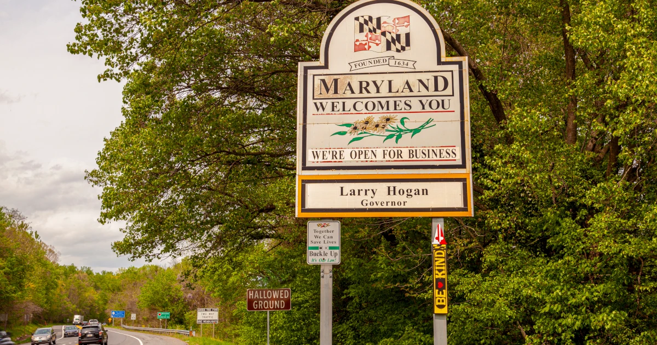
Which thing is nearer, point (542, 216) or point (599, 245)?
point (599, 245)

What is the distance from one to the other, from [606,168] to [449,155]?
188 inches

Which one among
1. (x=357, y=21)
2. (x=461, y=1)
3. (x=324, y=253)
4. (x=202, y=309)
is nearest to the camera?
(x=324, y=253)

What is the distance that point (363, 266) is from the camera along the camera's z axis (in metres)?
17.5

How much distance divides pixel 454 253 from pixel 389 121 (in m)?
5.01

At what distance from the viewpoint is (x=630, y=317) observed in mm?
10758

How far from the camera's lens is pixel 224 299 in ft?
95.0

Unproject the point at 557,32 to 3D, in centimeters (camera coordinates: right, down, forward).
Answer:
(548, -335, 1391)

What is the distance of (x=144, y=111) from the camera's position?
14.1 m

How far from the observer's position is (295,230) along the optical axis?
834 inches

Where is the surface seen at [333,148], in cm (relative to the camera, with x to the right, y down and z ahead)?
(8, -41, 973)

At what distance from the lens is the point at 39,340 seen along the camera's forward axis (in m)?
35.8

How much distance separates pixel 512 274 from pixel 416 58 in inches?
172

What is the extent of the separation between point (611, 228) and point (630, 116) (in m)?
1.86

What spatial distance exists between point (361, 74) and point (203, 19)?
513 centimetres

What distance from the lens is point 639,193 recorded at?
36.0 ft

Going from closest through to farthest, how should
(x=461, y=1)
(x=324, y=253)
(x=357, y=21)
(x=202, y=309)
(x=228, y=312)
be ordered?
(x=324, y=253), (x=357, y=21), (x=461, y=1), (x=202, y=309), (x=228, y=312)

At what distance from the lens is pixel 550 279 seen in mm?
10352

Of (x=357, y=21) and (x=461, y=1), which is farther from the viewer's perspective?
(x=461, y=1)

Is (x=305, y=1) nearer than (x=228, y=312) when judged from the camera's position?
Yes

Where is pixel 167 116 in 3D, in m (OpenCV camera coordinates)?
(-3.88, -1.36, 14.02)

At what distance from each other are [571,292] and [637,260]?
1.61m

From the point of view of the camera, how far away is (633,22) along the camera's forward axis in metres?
10.9
